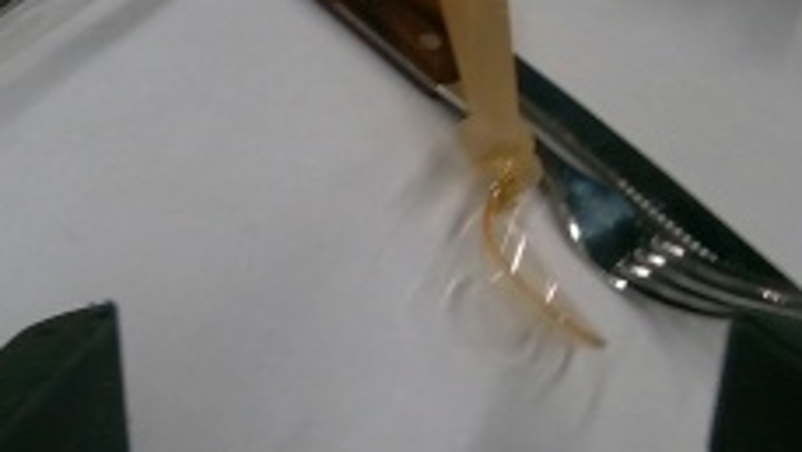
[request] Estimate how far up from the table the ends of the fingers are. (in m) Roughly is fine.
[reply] 0.03 metres
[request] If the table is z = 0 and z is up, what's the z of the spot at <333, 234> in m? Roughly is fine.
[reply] 0.00 metres
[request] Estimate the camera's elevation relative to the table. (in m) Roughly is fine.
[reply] 0.13 metres
